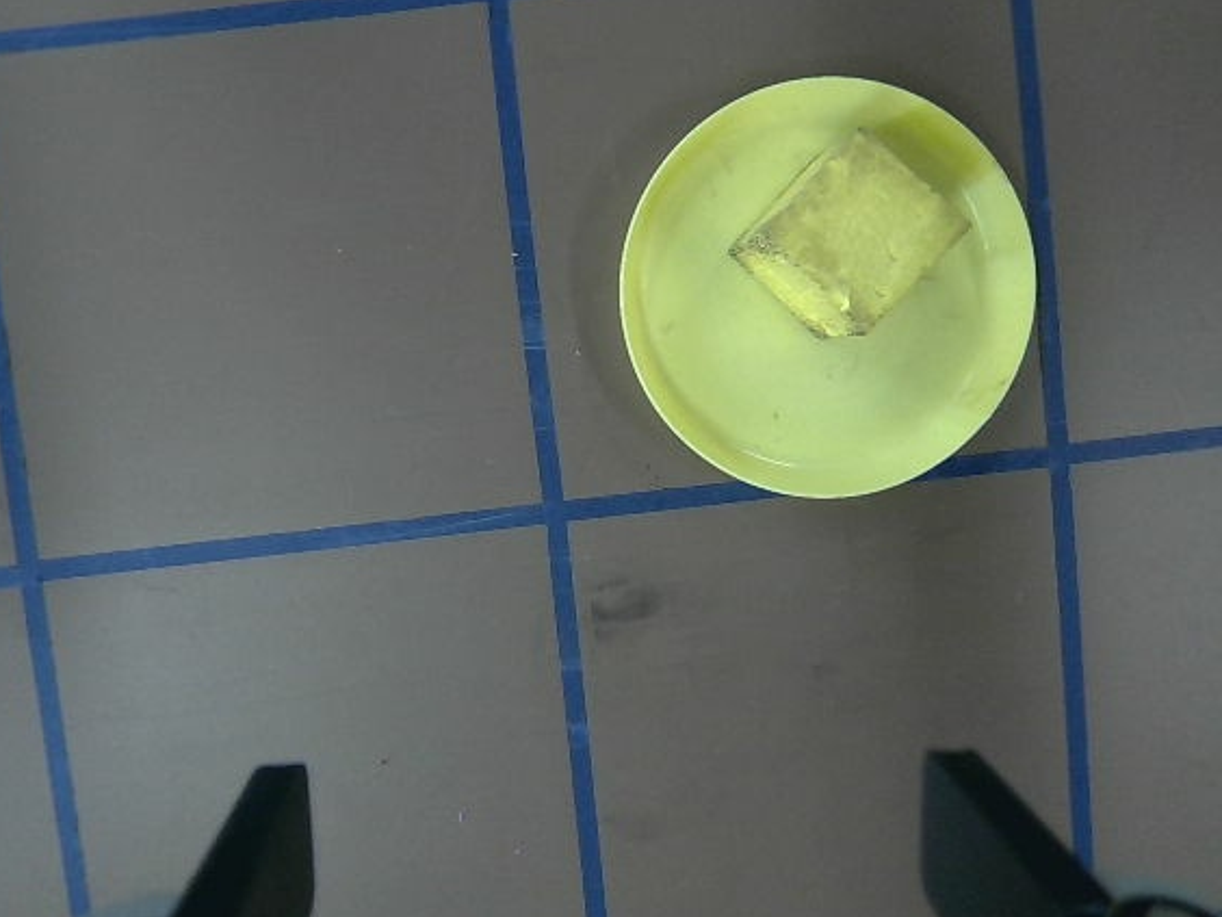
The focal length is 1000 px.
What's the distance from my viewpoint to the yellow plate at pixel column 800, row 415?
46.1cm

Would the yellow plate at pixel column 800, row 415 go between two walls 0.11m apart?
no

